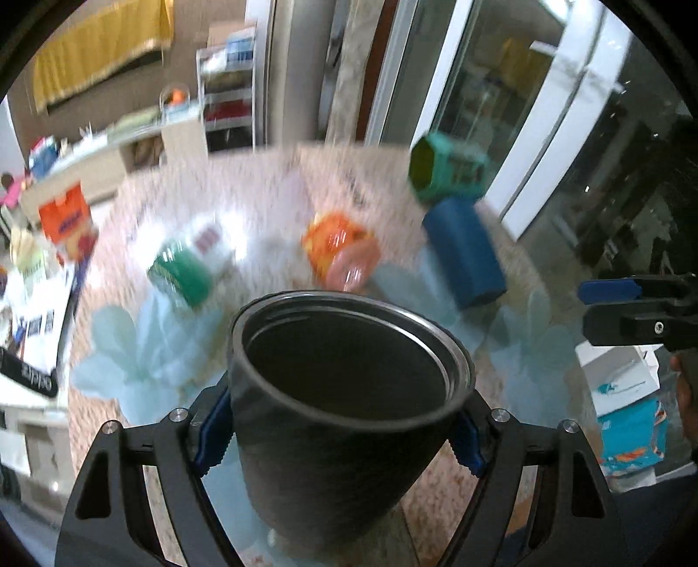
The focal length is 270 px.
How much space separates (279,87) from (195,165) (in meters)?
1.206

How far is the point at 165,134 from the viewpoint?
1127 millimetres

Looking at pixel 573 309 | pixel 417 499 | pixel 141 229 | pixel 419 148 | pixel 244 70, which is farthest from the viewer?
pixel 244 70

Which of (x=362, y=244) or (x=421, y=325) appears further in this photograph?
(x=362, y=244)

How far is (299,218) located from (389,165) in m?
0.209

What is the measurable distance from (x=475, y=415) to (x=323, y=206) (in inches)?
12.18

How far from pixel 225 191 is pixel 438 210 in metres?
0.280

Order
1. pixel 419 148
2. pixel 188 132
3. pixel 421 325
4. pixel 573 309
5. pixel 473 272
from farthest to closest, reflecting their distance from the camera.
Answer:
1. pixel 188 132
2. pixel 573 309
3. pixel 419 148
4. pixel 473 272
5. pixel 421 325

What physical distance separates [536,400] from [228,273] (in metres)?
0.375

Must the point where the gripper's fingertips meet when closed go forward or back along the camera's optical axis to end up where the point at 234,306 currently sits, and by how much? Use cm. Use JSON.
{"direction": "forward", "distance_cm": 11.3}

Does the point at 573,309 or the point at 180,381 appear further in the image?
the point at 573,309

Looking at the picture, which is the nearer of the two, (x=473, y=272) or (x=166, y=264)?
(x=166, y=264)

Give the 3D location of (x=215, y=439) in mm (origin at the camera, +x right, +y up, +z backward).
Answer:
(-41, -48, -69)

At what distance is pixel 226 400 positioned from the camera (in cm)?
7.9

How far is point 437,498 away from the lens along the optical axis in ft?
0.562

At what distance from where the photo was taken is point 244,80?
41.00 inches

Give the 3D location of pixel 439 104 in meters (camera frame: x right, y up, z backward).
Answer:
(0.399, 0.768, -0.855)

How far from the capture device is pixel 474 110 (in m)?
1.410

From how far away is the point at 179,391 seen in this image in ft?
0.626

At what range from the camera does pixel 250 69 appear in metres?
1.010

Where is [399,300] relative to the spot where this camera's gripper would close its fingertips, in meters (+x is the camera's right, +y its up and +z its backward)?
(0.059, 0.024, -0.146)

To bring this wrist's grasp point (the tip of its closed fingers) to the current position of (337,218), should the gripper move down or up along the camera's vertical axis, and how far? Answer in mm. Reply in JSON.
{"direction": "up", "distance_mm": 102}

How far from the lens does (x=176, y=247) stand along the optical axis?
195 millimetres

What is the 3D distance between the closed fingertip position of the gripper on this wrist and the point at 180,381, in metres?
0.163

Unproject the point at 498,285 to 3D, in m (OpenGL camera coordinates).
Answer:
(0.160, 0.005, -0.244)

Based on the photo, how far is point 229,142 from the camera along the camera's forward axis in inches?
55.33

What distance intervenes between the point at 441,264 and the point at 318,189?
194mm
